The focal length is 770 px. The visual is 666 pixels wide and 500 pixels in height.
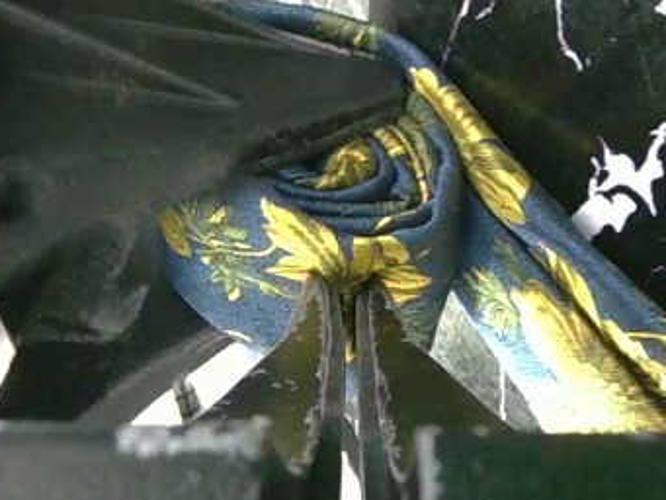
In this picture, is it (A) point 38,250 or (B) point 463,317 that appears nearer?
(A) point 38,250

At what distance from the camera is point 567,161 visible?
4.99 inches

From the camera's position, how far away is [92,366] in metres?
0.169

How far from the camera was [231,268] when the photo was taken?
15.4cm

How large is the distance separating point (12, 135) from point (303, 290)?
56mm

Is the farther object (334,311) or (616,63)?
(334,311)

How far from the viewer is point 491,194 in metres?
0.136

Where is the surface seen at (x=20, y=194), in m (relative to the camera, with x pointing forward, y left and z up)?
(0.117, 0.047, 0.009)

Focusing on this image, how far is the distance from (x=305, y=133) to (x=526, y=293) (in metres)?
0.049

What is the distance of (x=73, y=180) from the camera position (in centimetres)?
12.1

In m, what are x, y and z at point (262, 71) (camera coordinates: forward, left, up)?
(0.142, 0.013, 0.034)

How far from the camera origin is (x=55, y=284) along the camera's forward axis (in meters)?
0.175

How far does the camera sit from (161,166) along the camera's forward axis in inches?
5.10

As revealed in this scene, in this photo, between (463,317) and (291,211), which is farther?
(463,317)

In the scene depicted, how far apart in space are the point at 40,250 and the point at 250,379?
48mm

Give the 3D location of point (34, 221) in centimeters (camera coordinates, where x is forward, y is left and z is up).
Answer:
(12.0, 4.6, 0.5)

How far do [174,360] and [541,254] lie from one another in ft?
0.276

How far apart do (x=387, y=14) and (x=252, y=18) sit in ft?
0.095

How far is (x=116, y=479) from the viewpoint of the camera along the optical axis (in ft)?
0.117

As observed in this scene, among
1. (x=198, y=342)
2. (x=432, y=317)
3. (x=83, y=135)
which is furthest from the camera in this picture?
(x=198, y=342)

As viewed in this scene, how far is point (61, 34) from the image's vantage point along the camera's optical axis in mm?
134

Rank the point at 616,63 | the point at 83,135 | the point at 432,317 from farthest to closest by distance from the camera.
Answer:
the point at 432,317 > the point at 83,135 > the point at 616,63
